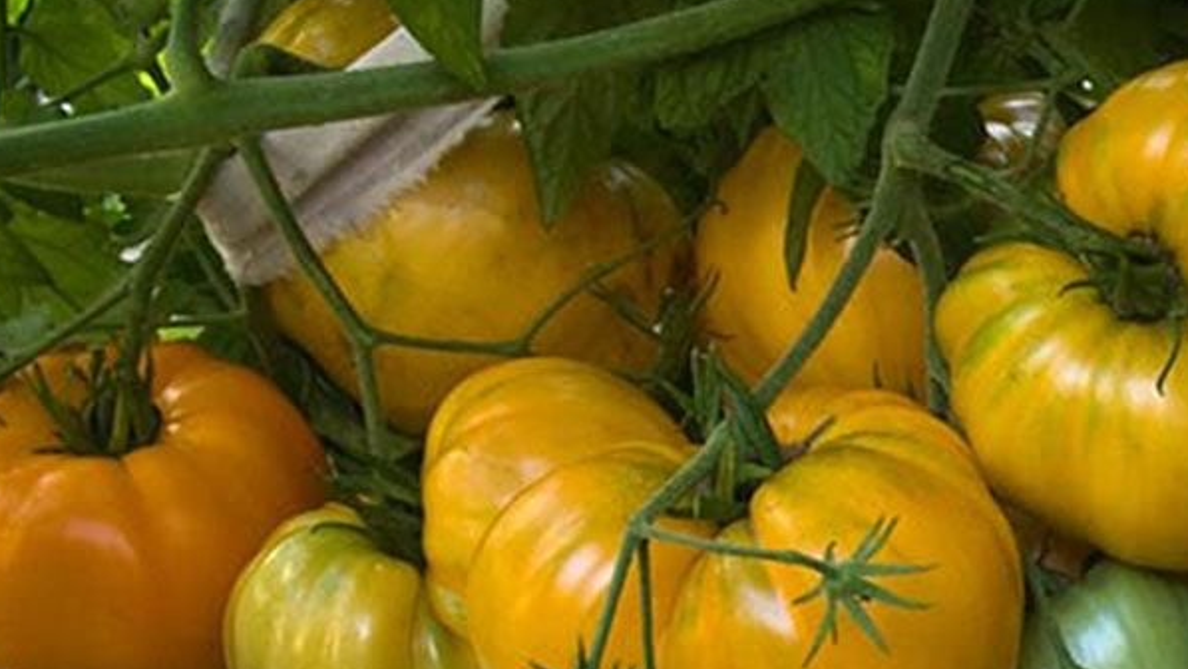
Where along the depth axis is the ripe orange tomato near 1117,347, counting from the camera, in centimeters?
102.5 centimeters
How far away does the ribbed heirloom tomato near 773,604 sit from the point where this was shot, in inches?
40.0 inches
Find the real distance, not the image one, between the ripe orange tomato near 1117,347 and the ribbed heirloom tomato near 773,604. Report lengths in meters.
0.088 meters
